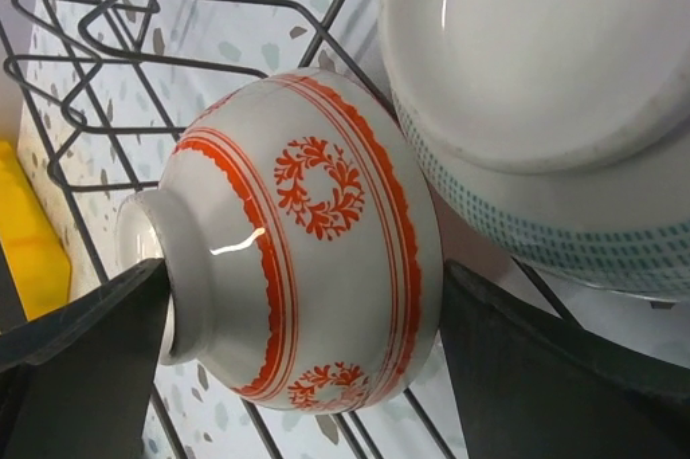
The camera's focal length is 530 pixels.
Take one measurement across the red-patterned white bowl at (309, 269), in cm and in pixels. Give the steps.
Actual size ≈ 8.7 cm
Opposite edges: (219, 101), (354, 410)
Size in pixels = sqrt((354 - 219)^2 + (410 - 101)^2) = 337 px
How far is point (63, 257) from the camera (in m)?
0.50
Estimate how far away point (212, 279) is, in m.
0.12
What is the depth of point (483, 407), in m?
0.11
